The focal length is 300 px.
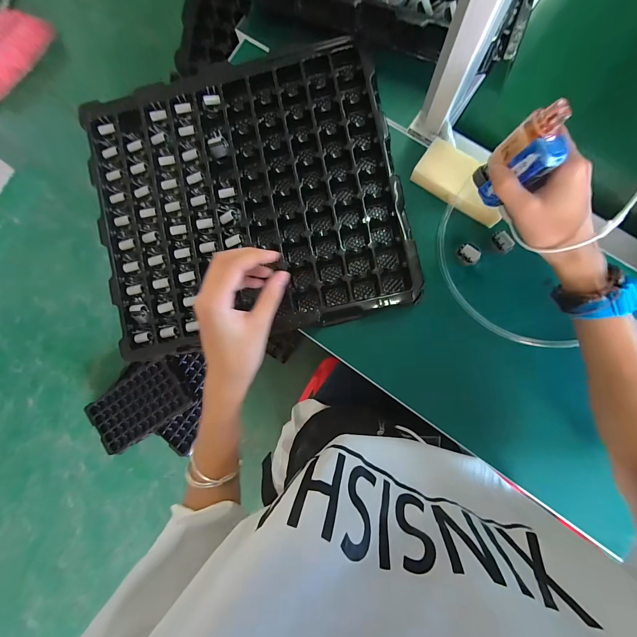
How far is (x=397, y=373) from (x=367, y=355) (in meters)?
0.048

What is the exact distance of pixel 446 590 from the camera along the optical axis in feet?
0.655

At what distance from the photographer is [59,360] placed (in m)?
1.285

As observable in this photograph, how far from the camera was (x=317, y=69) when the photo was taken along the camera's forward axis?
384 millimetres

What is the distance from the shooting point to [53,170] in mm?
1332

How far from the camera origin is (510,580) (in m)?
0.210

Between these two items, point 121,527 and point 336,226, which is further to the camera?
point 121,527

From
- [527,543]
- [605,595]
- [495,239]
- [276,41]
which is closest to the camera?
[605,595]

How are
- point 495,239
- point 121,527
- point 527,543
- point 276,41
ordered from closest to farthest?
point 527,543 → point 495,239 → point 276,41 → point 121,527

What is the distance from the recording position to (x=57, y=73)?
1.381 metres

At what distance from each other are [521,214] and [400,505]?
0.294m

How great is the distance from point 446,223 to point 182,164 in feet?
1.160

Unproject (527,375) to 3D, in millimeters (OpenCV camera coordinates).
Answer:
(255, 69, 362)

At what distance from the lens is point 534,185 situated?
282mm

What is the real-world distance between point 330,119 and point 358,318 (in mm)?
258

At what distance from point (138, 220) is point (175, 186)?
2.68 inches

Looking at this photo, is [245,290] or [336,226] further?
[336,226]

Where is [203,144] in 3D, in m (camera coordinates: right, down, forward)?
(-0.152, -0.229, 0.393)

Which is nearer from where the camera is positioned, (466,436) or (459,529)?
(459,529)

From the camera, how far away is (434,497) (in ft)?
0.980

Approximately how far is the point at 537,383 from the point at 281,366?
33.80 inches

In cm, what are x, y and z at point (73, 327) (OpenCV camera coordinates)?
(-107.3, 4.0, 130.6)

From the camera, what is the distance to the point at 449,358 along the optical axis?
1.282 feet
